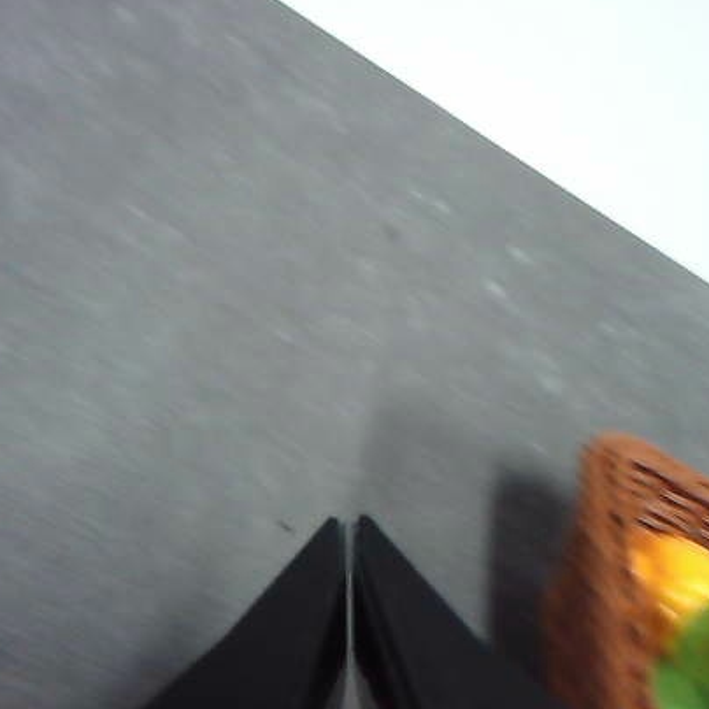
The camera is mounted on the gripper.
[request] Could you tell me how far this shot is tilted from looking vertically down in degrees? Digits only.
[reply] 57
